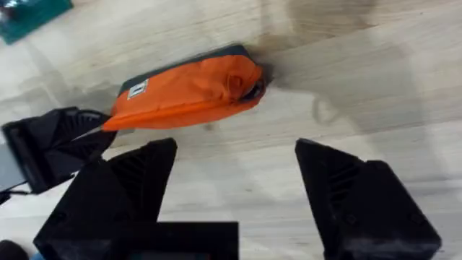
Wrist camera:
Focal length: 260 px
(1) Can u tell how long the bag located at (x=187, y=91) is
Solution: 21.2 centimeters
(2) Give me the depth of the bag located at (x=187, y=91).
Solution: 30.5 centimeters
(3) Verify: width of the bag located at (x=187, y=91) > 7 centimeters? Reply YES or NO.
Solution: YES
